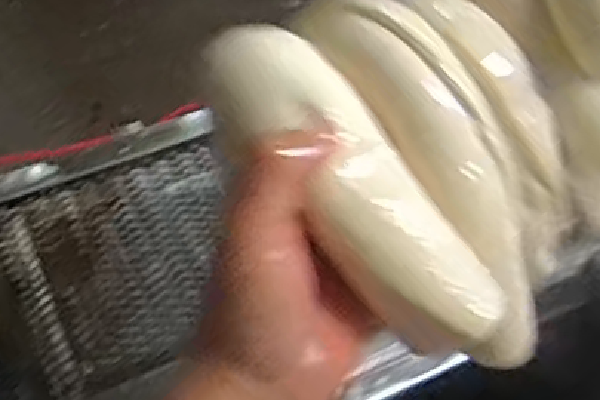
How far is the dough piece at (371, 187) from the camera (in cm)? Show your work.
Endpoints: (210, 42), (491, 336)
Physical span ≈ 15.8 cm
Span in pixels = sqrt((491 - 210)^2 + (336 - 42)^2) = 407 px
Focal length ≈ 830 px
Depth = focal length * physical span / span in pixels = 830 * 15.8 / 407 = 32.2 cm
